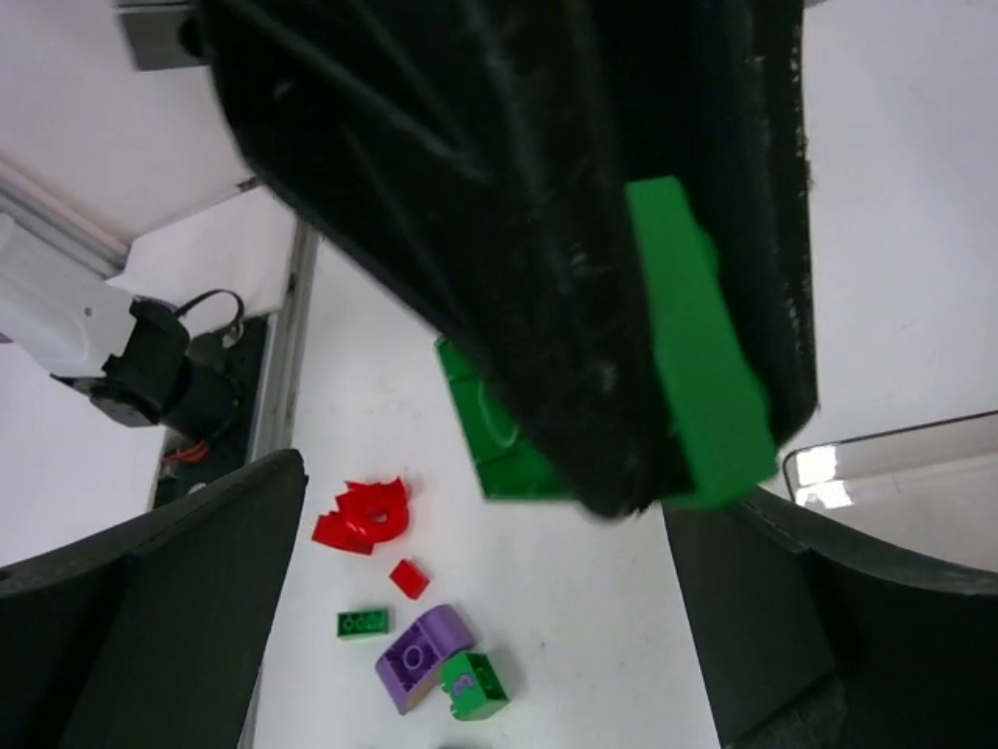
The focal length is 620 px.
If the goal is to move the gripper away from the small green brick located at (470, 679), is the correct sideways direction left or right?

Right

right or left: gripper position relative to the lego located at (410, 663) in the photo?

Right

